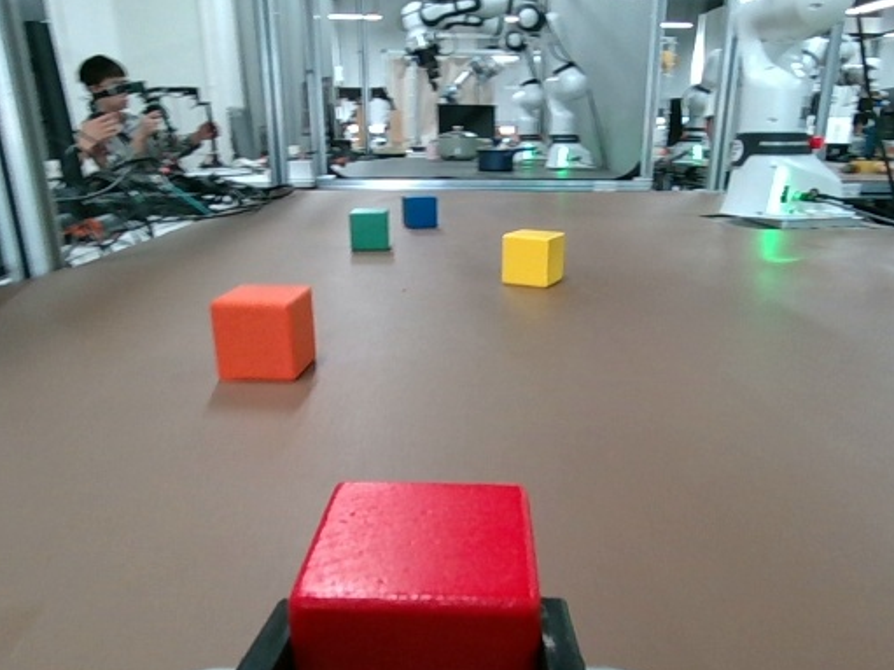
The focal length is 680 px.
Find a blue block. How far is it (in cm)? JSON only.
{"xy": [419, 209], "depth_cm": 109.9}
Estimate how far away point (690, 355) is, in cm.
46.5
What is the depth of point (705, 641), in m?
0.20
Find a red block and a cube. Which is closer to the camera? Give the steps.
Red block: at (415, 623), depth ≈ 12.4 cm
Cube: at (265, 335), depth ≈ 40.2 cm
Depths: 12.4 < 40.2
Answer: red block
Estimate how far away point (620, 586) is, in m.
0.23
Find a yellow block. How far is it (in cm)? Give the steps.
Location: (532, 252)
Edge pixels: (502, 258), (564, 258)
Size in pixels = 564 - 502 = 62 px
Real size ≈ 6.1 cm
Distance = focal length × real size / size in pixels = 680 × 6.1 / 62 = 66.9 cm
